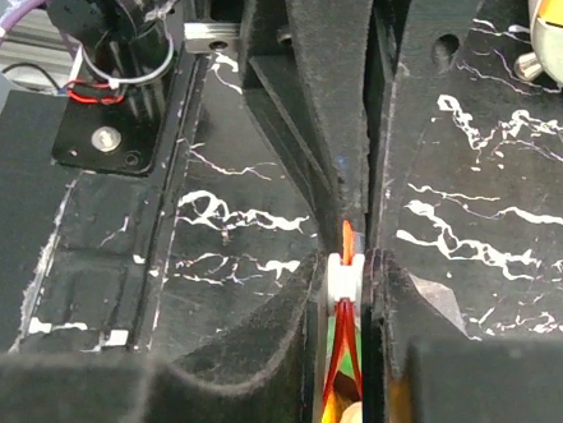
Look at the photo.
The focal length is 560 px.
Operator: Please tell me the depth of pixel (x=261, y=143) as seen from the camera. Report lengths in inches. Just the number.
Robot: 17.4
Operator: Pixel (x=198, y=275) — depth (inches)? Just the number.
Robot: 15.9
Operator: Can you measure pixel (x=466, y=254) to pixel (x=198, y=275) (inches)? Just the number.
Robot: 7.9
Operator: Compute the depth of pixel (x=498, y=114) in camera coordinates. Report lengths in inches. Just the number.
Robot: 18.3
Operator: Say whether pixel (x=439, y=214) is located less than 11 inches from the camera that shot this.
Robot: no
